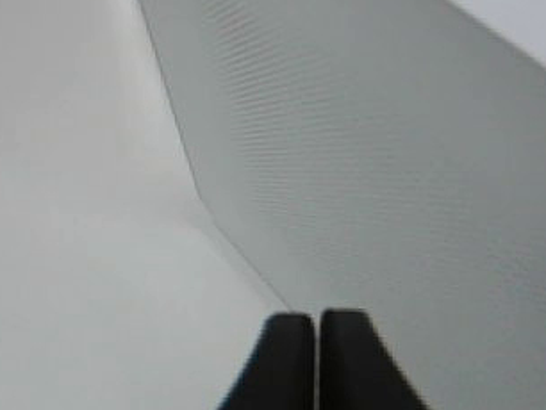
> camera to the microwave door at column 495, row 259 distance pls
Estimated at 201 mm.
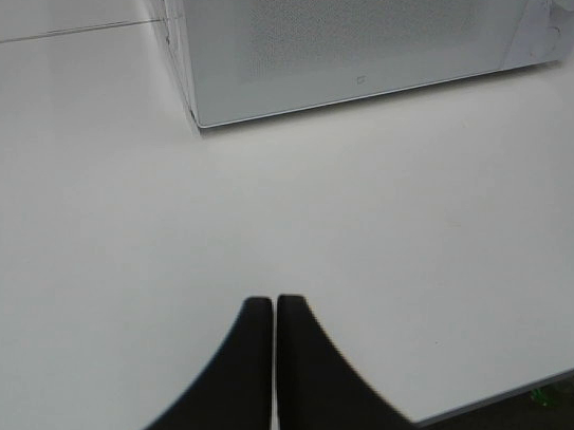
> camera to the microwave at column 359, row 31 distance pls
Estimated at 479 mm.
